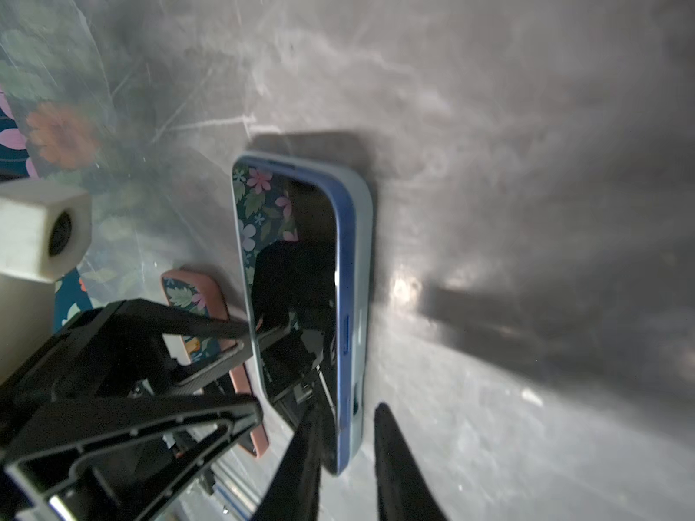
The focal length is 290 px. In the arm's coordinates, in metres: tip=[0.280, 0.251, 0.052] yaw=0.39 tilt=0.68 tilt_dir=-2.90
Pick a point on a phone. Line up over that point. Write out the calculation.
Phone: pixel (345, 270)
Going straight down, the gripper lands at: (397, 351)
Gap right in the picture ~ -0.011 m
Gap up in the picture ~ 0.039 m
Picture right, in the arm's axes = (cos(yaw), sin(yaw)) = (cos(0.39), sin(0.39)) = (0.925, 0.380)
Picture up, in the arm's axes = (-sin(yaw), cos(yaw)) = (-0.380, 0.925)
Move = gap right * picture right + gap up * picture up = -0.011 * (0.925, 0.380) + 0.039 * (-0.380, 0.925) = (-0.025, 0.032) m
New position = tip + move = (0.280, 0.251) + (-0.025, 0.032) = (0.255, 0.283) m
Length of the move = sqrt((-0.025)**2 + 0.032**2) = 0.041 m
Lined up before the move (within 0.02 m)? 0.041 >= 0.02, so no
